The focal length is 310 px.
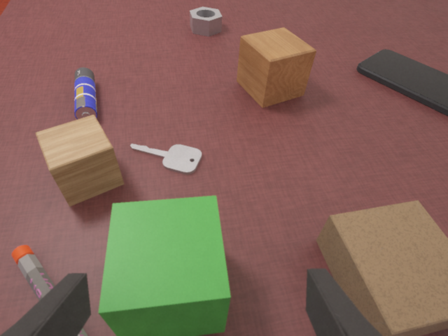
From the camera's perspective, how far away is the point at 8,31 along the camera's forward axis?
0.385 m

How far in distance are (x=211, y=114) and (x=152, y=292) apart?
0.194m

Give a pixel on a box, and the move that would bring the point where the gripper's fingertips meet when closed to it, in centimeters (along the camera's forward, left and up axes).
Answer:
(391, 267), offset (4.7, -9.9, -0.6)

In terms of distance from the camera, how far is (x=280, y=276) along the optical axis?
191mm

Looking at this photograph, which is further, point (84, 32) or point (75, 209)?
point (84, 32)

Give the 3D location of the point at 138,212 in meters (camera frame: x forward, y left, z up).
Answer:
(0.154, 0.043, -0.022)

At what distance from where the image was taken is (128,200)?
0.223 meters

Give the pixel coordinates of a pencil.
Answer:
(34, 273)

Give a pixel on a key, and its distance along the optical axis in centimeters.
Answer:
(175, 157), 24.9 centimeters

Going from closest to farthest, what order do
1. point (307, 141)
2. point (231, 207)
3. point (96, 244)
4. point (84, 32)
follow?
1. point (96, 244)
2. point (231, 207)
3. point (307, 141)
4. point (84, 32)

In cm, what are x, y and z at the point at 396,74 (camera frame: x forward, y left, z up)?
(34.3, -19.2, 10.4)

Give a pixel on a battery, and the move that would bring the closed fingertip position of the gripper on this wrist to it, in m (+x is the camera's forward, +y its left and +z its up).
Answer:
(84,93), offset (0.160, 0.115, 0.114)

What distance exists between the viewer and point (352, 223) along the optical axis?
181mm

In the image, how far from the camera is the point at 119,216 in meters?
0.153

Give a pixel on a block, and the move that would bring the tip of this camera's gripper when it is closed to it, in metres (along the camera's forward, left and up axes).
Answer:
[80, 158], offset (0.079, 0.081, 0.052)

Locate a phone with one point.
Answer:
(408, 78)

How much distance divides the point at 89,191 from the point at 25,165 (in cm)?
6.7

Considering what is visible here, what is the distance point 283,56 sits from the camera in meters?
0.271

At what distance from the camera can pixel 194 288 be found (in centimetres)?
13.1

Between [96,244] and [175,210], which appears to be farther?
[96,244]

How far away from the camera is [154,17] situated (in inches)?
16.96

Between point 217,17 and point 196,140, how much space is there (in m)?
0.210

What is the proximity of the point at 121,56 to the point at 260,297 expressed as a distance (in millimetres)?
305
